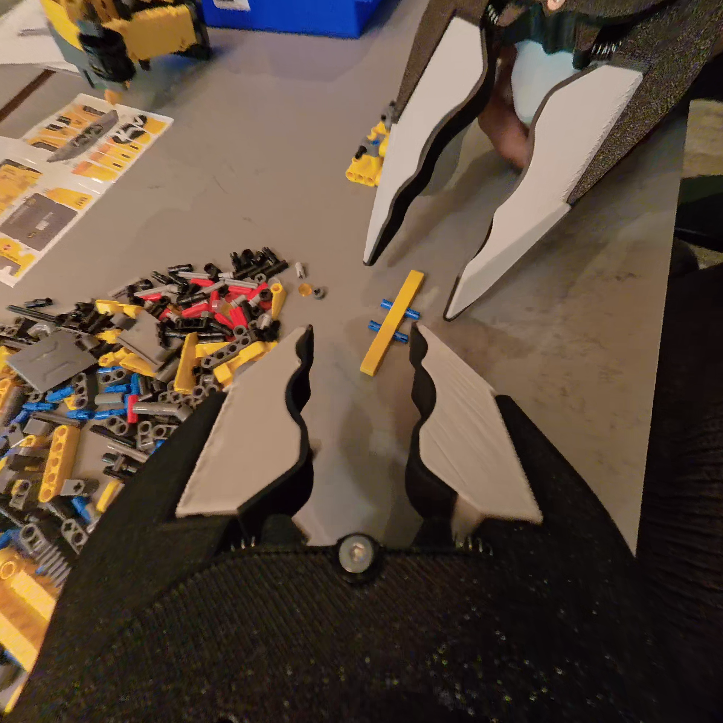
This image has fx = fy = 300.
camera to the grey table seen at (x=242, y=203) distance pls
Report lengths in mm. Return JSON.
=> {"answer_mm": 229}
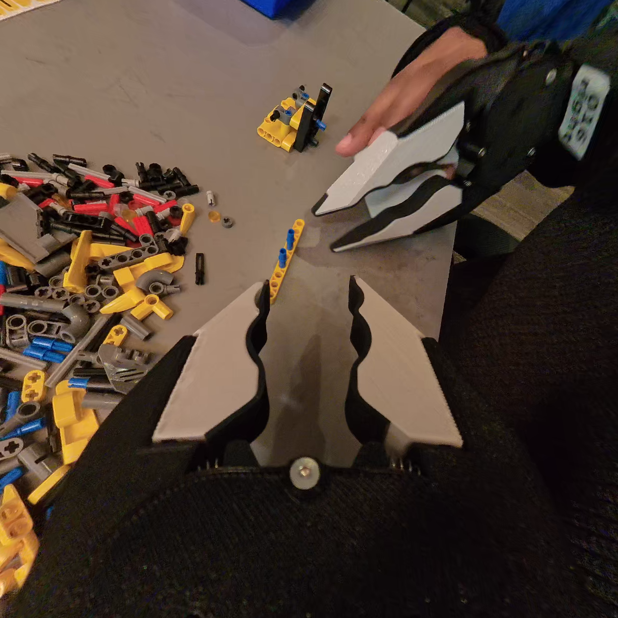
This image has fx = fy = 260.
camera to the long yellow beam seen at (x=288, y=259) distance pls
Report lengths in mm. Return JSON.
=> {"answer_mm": 190}
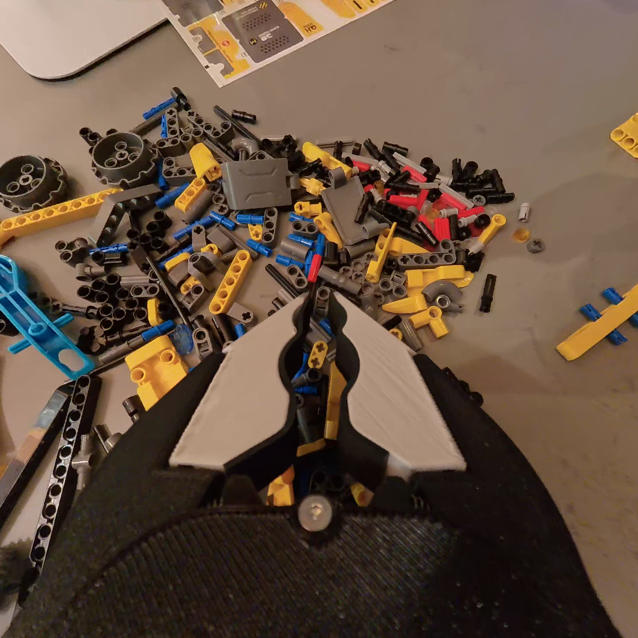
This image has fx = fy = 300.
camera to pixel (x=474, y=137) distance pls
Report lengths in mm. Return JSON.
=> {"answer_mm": 194}
